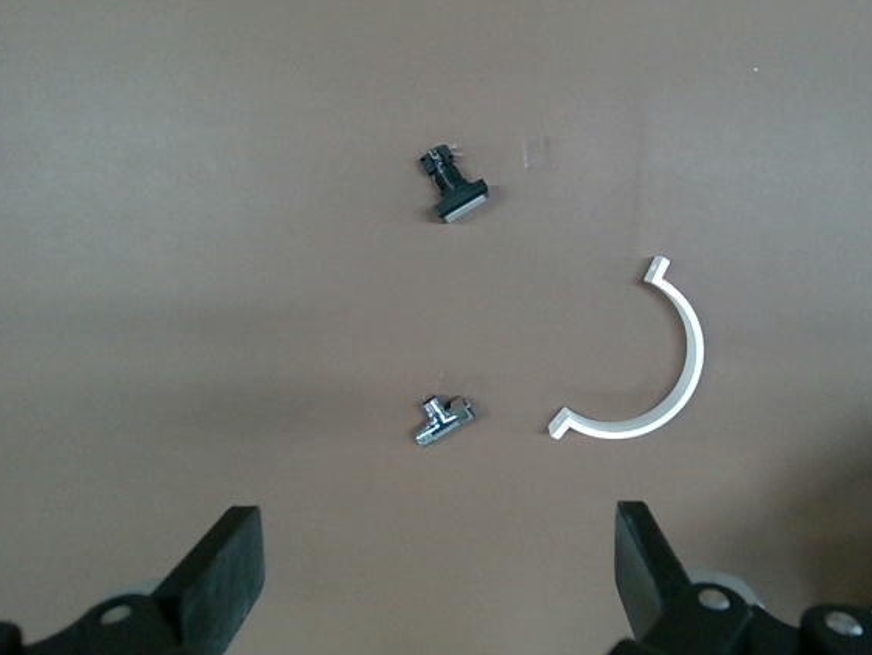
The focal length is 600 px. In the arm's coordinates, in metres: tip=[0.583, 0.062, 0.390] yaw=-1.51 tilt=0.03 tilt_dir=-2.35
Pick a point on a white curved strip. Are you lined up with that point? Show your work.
White curved strip: at (604, 430)
Where the gripper would land: (460, 310)
Error right in the image ≈ 0.132 m
Error up in the image ≈ -0.114 m
Image right, in the arm's axes = (cos(yaw), sin(yaw)) = (cos(-1.51), sin(-1.51)) = (0.061, -0.998)
Image up, in the arm's axes = (-sin(yaw), cos(yaw)) = (0.998, 0.061)
Move = error right · image right + error up · image up = 0.132 · (0.061, -0.998) + (-0.114) · (0.998, 0.061) = (-0.106, -0.139) m
New position = tip + move = (0.583, 0.062) + (-0.106, -0.139) = (0.477, -0.077) m
Length of the move = √((-0.106)² + (-0.139)²) = 0.175 m
Lined up (within 0.02 m)? 0.175 ≥ 0.02, so no
